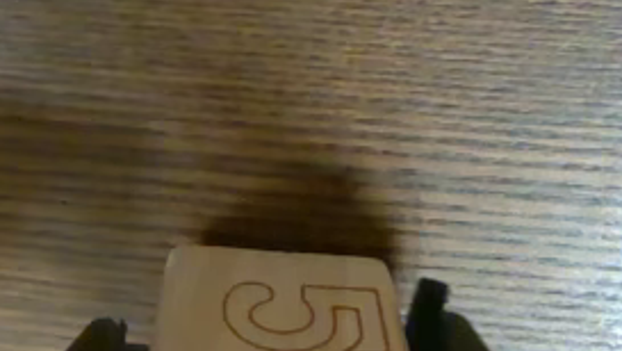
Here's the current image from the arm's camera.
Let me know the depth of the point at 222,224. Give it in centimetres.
~10.6 centimetres

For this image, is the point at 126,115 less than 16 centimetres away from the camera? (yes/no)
yes

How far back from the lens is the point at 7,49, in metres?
~0.095 metres

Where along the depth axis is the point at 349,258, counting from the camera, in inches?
~3.9 inches

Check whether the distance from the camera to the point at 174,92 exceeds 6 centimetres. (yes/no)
yes

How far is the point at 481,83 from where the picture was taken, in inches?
~3.9 inches

